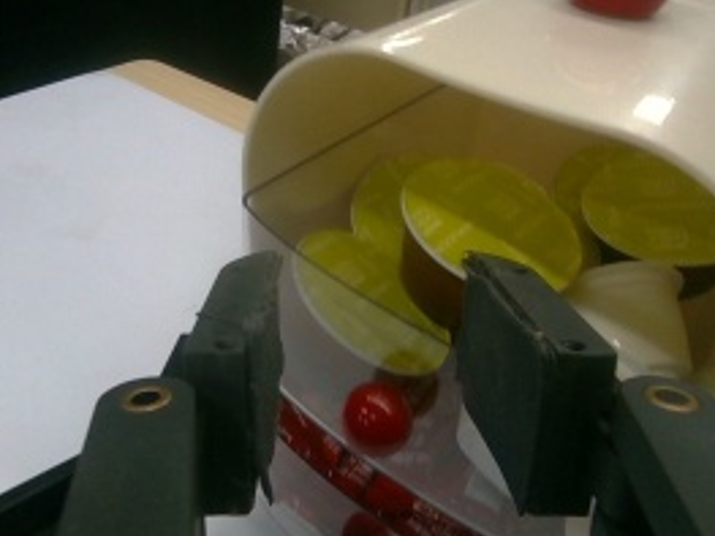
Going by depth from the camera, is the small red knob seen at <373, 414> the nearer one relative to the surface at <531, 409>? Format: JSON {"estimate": false}
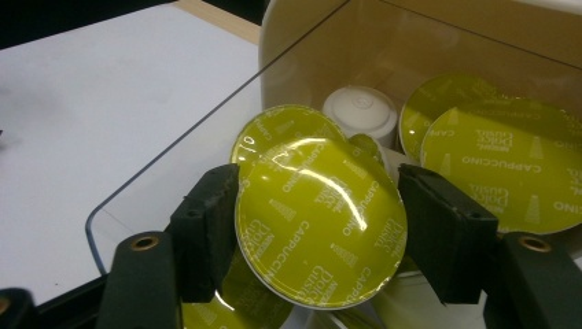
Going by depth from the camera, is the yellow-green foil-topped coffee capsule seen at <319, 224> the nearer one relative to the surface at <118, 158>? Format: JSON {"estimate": true}
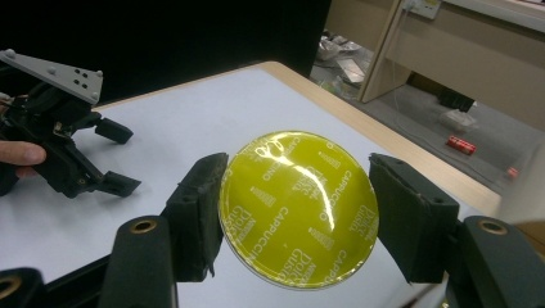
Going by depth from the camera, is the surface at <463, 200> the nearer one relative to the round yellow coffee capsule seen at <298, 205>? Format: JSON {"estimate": false}
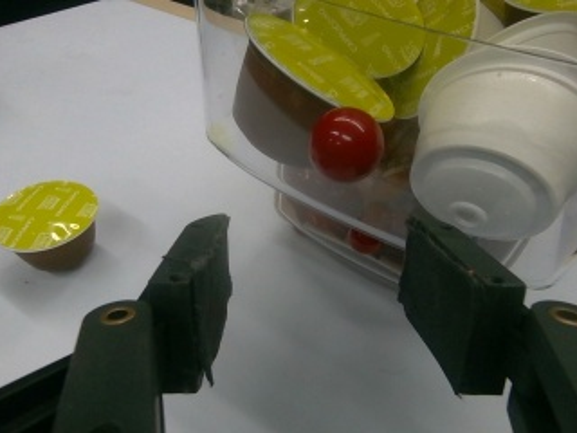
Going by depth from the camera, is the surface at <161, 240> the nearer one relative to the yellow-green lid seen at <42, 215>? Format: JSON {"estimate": false}
